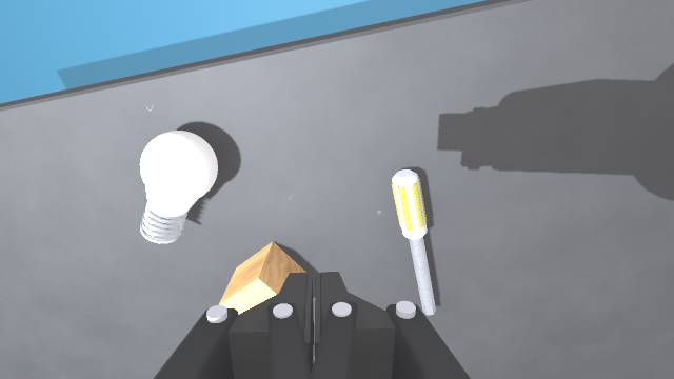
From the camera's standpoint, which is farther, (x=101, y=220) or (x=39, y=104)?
(x=101, y=220)

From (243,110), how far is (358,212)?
10.0 centimetres

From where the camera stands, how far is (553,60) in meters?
0.209

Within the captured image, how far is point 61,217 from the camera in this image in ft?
0.952

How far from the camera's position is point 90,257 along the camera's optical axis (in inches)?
12.09

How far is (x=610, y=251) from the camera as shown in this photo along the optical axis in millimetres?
263

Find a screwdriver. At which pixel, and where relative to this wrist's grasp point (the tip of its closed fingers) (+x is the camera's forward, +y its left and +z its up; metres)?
(414,230), offset (0.135, -0.056, 0.007)

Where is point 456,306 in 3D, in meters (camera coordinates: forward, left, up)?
(0.299, -0.092, -0.091)

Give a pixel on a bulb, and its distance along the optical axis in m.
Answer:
[174, 181], 0.216 m

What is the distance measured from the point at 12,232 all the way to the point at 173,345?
0.158m

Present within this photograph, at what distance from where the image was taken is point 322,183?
0.258 m

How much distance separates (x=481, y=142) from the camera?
0.235m

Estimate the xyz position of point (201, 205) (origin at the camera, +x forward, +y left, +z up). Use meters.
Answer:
(0.274, 0.096, -0.012)

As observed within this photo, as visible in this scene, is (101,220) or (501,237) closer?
(501,237)

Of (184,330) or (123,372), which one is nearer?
(184,330)

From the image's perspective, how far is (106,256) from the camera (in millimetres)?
305

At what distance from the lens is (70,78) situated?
0.993 m

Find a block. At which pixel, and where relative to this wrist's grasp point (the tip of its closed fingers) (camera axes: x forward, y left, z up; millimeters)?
(259, 278), offset (136, 43, -24)

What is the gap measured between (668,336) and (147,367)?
442 mm

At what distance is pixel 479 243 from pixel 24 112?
0.315 meters
